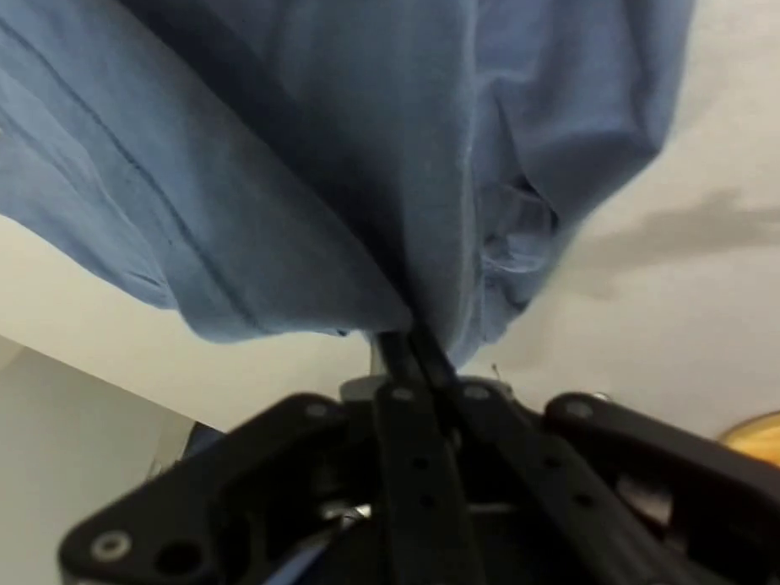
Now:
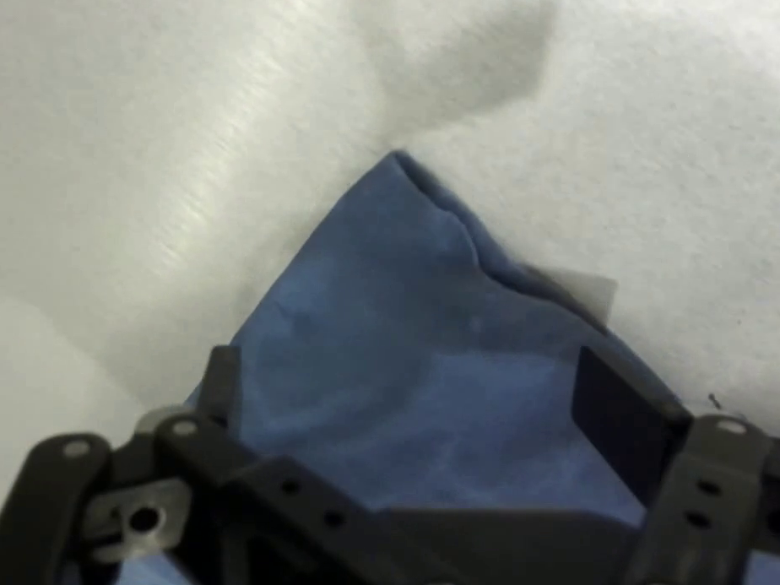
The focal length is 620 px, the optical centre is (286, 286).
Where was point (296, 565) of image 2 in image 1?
on the gripper
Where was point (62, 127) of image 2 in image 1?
out of view
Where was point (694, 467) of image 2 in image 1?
on the gripper
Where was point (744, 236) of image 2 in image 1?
out of view
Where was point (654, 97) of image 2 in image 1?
out of view
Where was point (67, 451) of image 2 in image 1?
on the gripper
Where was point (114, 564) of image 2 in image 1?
on the gripper
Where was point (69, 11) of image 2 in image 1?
out of view
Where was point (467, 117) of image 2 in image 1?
out of view
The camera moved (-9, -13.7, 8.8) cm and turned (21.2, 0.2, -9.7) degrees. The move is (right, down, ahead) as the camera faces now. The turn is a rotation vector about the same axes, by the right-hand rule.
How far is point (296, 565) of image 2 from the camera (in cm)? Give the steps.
Match in image 1: it moves with the camera, so can't triangulate
Estimated depth: about 8.2 cm
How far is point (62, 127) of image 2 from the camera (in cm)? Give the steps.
Match in image 1: out of view, so can't triangulate
Estimated depth: about 25.4 cm
